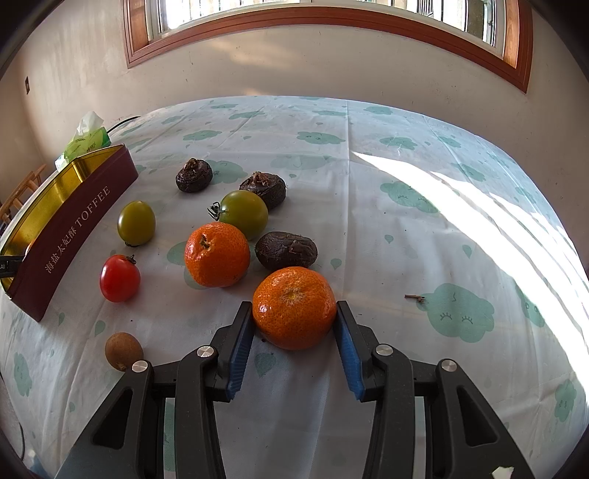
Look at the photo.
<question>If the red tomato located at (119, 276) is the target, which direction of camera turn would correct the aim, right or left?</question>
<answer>left</answer>
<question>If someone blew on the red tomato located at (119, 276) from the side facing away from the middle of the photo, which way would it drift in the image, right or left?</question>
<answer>right</answer>
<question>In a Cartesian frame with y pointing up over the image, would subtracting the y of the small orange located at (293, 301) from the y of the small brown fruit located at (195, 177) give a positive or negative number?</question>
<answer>positive</answer>
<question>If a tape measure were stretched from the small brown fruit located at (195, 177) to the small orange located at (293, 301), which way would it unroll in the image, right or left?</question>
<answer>right</answer>
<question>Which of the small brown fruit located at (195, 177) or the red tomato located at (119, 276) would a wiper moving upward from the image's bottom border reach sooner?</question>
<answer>the red tomato</answer>
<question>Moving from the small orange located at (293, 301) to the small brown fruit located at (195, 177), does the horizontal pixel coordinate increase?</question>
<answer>no</answer>
